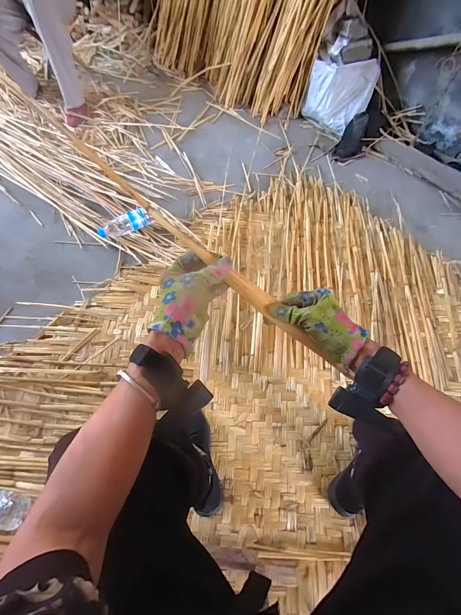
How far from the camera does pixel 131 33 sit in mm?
1650

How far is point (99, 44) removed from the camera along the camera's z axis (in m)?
1.648

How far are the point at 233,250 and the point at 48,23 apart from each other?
1.202m

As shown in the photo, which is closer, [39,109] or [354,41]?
[354,41]

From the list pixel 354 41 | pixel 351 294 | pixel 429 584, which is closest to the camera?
pixel 429 584

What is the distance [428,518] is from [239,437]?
0.481 meters

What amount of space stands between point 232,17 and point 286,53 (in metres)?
0.298

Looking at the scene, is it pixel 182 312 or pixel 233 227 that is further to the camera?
pixel 233 227

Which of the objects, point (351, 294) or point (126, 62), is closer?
point (351, 294)

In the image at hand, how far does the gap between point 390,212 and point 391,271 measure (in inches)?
12.27

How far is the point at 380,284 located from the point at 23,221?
4.358 ft

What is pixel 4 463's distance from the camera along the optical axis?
687mm

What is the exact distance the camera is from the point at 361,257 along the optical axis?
102.0 centimetres

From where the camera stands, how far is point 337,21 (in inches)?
46.45

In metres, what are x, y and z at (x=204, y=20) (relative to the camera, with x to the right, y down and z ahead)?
(-0.129, -1.433, 1.425)

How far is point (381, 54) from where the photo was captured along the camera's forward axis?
1.242 metres

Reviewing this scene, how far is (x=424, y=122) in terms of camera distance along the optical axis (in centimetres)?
132.3

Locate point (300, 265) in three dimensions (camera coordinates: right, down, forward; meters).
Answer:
(0.243, -0.147, 0.997)

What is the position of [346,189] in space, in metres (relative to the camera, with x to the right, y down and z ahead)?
(0.485, -0.493, 1.197)

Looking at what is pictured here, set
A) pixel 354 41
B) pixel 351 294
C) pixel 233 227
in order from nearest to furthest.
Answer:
pixel 351 294
pixel 233 227
pixel 354 41

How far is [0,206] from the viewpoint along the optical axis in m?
1.123

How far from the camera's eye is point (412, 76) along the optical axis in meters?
1.276

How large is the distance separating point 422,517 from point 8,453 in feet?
2.818
